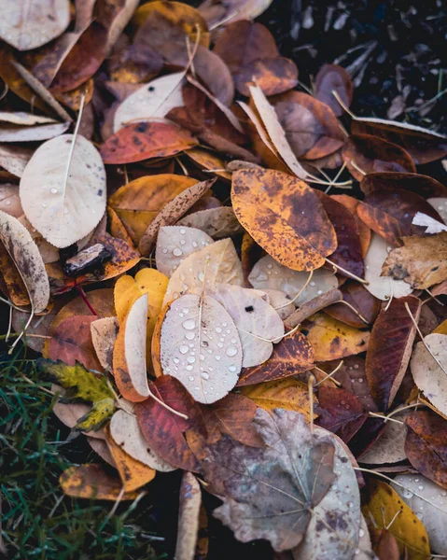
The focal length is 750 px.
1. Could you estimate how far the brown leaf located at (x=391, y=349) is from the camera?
Around 42.0 centimetres
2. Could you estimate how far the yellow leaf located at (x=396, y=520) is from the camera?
Around 39.3 centimetres
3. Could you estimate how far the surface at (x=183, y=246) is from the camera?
Around 42.9 centimetres
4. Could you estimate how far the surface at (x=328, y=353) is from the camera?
Around 42.8 centimetres
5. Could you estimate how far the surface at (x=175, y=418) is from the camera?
Around 38.8 centimetres
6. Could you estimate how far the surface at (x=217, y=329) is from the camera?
Around 40.4 centimetres
